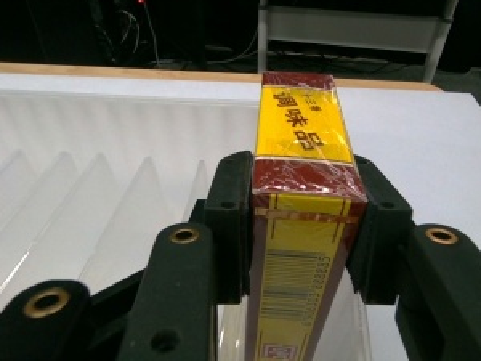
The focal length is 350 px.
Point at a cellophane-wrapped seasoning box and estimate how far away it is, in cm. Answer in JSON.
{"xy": [308, 199], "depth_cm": 7.7}
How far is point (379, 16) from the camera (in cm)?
141.9
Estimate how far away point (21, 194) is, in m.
0.19
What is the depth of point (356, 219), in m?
0.08
